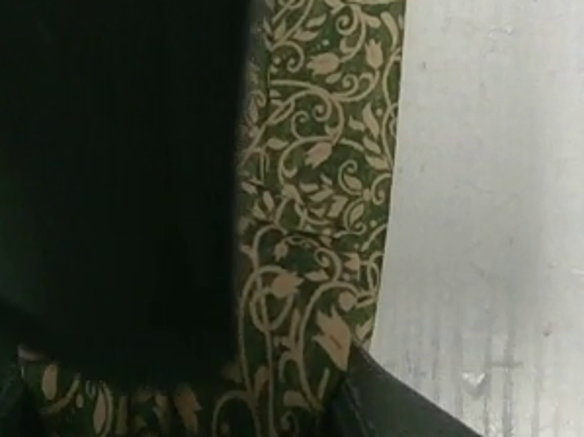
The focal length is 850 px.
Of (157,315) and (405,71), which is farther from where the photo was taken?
(405,71)

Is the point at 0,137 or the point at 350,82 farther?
the point at 350,82

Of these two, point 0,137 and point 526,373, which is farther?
point 526,373

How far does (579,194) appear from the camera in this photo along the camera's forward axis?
16.6 centimetres

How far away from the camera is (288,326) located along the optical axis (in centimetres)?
13.0

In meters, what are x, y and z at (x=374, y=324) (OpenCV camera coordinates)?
(0.015, 0.020, 0.158)

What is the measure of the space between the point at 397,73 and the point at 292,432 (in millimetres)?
75

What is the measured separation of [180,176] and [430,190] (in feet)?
0.352

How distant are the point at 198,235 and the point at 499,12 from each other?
123 millimetres

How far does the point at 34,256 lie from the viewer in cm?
6.4

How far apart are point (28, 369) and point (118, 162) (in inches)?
2.09

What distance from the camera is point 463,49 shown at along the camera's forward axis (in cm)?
17.0

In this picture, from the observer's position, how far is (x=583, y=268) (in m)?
0.163

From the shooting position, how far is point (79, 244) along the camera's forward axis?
0.065 metres

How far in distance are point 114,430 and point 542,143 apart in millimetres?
99

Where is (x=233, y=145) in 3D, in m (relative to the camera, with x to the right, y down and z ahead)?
(-0.004, -0.005, 0.062)

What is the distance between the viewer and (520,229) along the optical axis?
164 millimetres

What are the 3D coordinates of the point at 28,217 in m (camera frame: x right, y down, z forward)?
(-0.020, 0.000, 0.062)

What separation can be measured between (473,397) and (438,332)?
13mm

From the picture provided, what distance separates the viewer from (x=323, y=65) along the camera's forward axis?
0.532ft

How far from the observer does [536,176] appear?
166 mm
